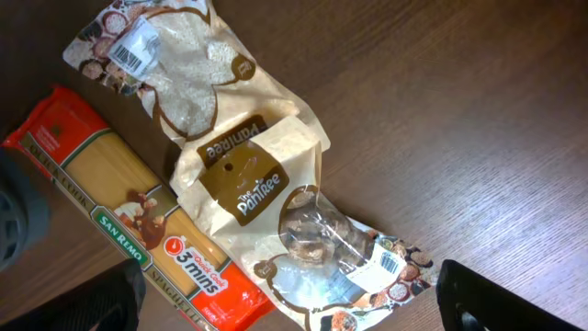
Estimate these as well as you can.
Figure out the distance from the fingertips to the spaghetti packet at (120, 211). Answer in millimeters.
259 mm
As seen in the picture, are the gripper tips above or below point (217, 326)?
above
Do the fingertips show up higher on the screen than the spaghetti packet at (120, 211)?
no
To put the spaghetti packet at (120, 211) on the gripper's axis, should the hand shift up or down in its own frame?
down
